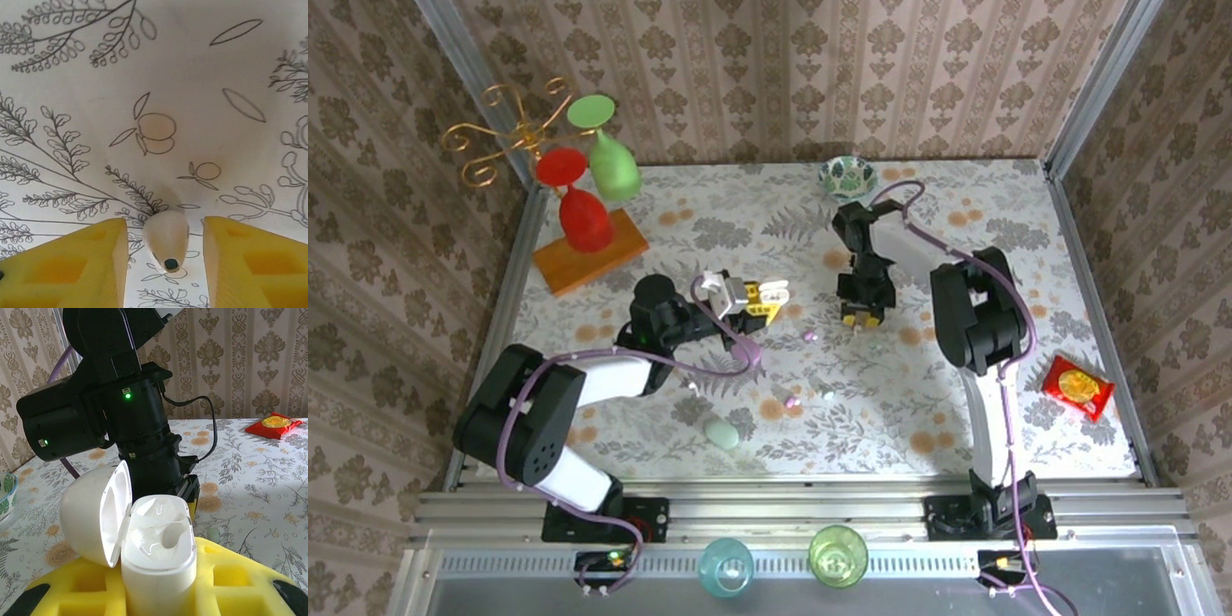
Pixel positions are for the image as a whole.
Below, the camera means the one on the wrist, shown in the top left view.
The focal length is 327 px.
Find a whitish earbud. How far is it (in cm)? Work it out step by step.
Position in the image: (167, 236)
Edges: (165, 210), (165, 271)
Size in pixels = 271 − 210 = 61 px
Actual size ≈ 1.7 cm
Distance = focal length × actual size / size in pixels = 327 × 1.7 / 61 = 9.1 cm
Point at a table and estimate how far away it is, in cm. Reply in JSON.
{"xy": [293, 9], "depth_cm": 6.3}
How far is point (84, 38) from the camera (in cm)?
6.8
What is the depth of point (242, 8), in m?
0.063
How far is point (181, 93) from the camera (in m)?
0.075
